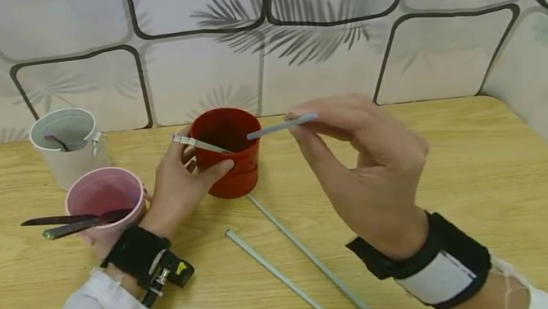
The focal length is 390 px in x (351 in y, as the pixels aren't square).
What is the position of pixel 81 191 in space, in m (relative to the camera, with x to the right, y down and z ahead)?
(-0.234, 0.054, 0.455)

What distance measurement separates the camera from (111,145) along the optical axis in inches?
24.81

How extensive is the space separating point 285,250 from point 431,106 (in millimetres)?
412

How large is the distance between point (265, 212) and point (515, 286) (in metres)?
0.28

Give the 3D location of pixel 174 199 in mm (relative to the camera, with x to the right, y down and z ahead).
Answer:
(-112, 58, 446)

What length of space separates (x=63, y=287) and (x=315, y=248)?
12.88 inches

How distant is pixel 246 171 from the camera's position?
1.772ft

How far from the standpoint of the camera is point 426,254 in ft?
1.13

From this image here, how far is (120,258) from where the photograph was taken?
405mm

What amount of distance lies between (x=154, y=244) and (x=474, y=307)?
27.8cm

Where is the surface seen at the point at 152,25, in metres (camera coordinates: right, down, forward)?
(-0.169, -0.203, 0.524)

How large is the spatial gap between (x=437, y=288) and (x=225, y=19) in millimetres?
425

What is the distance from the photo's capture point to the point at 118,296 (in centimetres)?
39.2

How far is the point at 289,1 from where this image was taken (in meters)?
0.56

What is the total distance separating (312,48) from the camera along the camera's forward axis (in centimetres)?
62.2

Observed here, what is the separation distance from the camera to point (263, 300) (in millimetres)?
498

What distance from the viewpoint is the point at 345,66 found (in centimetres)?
66.5

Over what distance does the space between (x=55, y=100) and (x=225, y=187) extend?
0.31 metres
